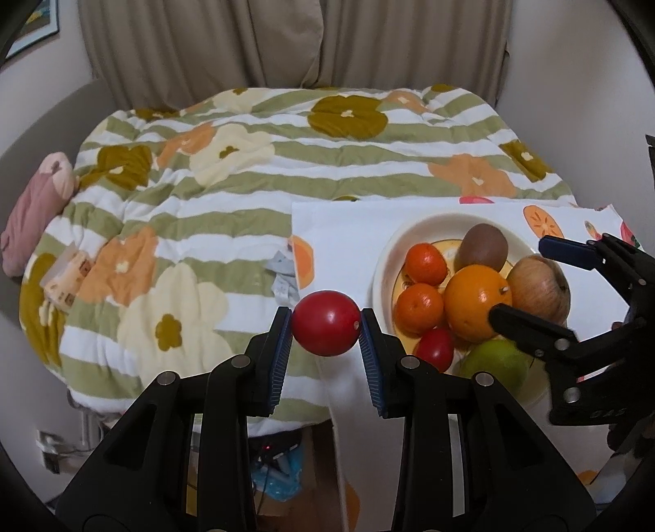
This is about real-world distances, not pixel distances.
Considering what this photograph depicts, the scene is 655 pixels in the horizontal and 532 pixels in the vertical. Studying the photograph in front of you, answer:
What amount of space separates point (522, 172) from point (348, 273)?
80.1cm

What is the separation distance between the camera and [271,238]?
19.75 inches

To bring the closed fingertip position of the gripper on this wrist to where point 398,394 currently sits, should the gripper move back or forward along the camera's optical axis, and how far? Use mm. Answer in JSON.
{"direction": "back", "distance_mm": 63}

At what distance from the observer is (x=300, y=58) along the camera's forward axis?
795 millimetres

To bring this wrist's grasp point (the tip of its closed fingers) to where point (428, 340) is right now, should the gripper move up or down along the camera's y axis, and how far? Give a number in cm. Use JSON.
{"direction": "down", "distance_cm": 2.8}

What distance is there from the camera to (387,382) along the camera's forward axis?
71 mm

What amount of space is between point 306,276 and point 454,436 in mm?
186

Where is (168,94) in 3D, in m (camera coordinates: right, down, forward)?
(-0.785, -0.781, 0.898)

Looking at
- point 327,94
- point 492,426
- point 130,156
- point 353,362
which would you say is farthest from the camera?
point 327,94

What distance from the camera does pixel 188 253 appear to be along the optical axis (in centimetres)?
48.1

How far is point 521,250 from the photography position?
206mm

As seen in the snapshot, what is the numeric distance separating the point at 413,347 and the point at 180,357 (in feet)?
1.267

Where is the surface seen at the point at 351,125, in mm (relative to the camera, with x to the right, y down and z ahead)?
(83, -399, 727)

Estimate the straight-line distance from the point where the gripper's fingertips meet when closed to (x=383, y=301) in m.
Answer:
0.062

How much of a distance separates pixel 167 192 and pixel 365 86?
3.338 ft

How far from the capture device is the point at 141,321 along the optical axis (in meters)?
0.369

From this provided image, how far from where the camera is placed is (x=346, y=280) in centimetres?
22.0

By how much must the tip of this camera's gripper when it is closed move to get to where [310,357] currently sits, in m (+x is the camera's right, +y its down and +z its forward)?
(-0.024, 0.147, 0.272)

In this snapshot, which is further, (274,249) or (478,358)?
(274,249)

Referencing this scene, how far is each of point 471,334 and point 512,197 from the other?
633 millimetres

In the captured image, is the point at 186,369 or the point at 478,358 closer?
the point at 478,358

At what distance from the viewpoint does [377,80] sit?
102.0 cm

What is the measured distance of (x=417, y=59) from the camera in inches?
36.14

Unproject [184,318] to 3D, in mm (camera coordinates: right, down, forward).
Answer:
(-258, 123, 398)

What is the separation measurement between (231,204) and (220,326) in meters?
0.291

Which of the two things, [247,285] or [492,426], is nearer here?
[492,426]

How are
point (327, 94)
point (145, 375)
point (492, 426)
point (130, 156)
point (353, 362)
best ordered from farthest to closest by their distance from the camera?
point (327, 94)
point (130, 156)
point (145, 375)
point (353, 362)
point (492, 426)
